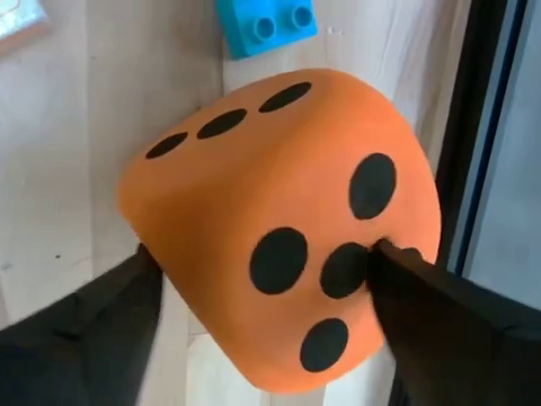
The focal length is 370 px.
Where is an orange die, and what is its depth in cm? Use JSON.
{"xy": [290, 220], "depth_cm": 8.3}
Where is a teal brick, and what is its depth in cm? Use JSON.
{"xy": [265, 25], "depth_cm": 12.2}
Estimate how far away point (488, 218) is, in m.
0.189
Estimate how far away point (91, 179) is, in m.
0.135
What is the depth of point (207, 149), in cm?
9.4
